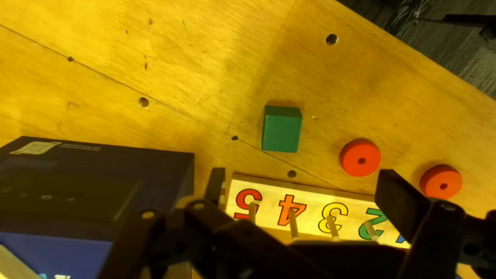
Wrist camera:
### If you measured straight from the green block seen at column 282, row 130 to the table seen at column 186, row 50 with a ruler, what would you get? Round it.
Roughly 11cm.

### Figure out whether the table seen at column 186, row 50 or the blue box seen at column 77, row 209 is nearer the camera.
The blue box.

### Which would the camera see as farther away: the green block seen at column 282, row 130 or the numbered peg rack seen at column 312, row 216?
The numbered peg rack.

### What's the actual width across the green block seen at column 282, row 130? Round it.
Roughly 3cm.

